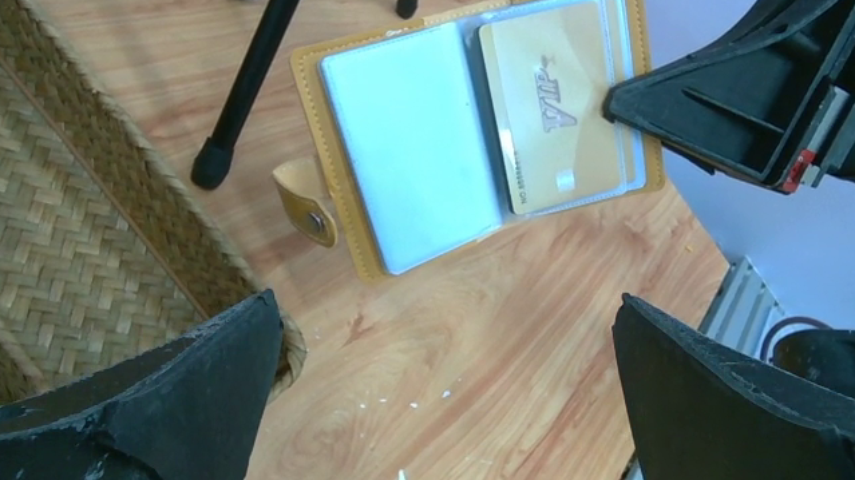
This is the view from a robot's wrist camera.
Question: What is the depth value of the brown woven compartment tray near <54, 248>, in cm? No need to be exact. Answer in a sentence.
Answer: From where the picture was taken, the brown woven compartment tray near <54, 248> is about 26 cm away.

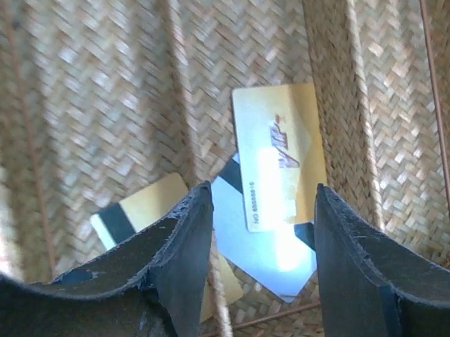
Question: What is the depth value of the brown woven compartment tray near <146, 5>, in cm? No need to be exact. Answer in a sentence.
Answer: From where the picture was taken, the brown woven compartment tray near <146, 5> is about 24 cm away.

